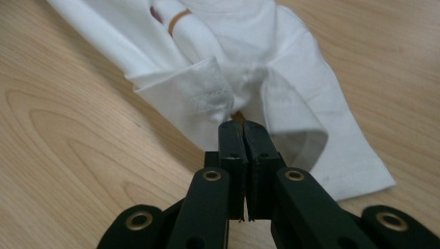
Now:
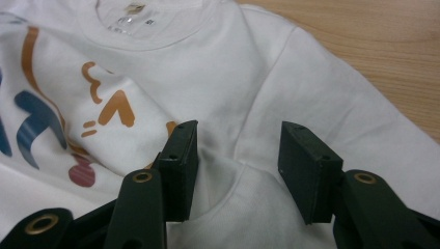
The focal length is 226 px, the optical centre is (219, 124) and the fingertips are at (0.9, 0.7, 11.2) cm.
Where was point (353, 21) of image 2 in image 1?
[352, 27]
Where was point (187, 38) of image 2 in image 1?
[231, 13]
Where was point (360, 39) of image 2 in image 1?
[353, 40]
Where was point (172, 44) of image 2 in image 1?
[219, 12]
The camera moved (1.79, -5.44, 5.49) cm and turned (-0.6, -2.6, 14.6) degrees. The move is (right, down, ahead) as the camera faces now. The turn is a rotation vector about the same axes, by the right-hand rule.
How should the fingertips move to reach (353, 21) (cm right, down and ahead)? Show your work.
Match in image 1: (352, 27)
Lens distortion: small
Corrected for the turn = (352, 27) rotated by (0.6, 2.6, -14.6) degrees = (337, -11)
Shift in y = -11 − 21 = -32 px
Pixels from centre = -11 − 124 = -135 px
Depth = (focal length × move down − pixels from centre × move ahead) ÷ shift = (226 × (-5.44) − (-135) × 5.49) ÷ (-32) = (-1229.44 − (-741.15)) ÷ (-32) = -488.29 ÷ (-32) = 15.3 cm
Right of the camera = (x − centre x) × depth ÷ focal length = (353 − 219) × 15.3 ÷ 226 = 9.1 cm
Down from the camera = (y − centre y) × depth ÷ focal length = (21 − 124) × 15.3 ÷ 226 = -7.0 cm
From the fingertips = (right, down, depth) − fingertips = (9.1, -7.0, 15.3) − (0.9, 0.7, 11.2) = (8.2, -7.7, 4.1) cm
Between the fingers? no
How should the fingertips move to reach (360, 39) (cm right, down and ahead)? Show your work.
Match in image 1: (353, 40)
Lens distortion: small
Corrected for the turn = (353, 40) rotated by (0.6, 2.6, -14.6) degrees = (341, 2)
Shift in y = 2 − 39 = -37 px
Pixels from centre = 2 − 124 = -122 px
Depth = (focal length × move down − pixels from centre × move ahead) ÷ shift = (226 × (-5.44) − (-122) × 5.49) ÷ (-37) = (-1229.44 − (-669.78)) ÷ (-37) = -559.66 ÷ (-37) = 15.1 cm
Right of the camera = (x − centre x) × depth ÷ focal length = (360 − 219) × 15.1 ÷ 226 = 9.4 cm
Down from the camera = (y − centre y) × depth ÷ focal length = (39 − 124) × 15.1 ÷ 226 = -5.7 cm
From the fingertips = (right, down, depth) − fingertips = (9.4, -5.7, 15.1) − (0.9, 0.7, 11.2) = (8.5, -6.4, 3.9) cm
Between the fingers? no
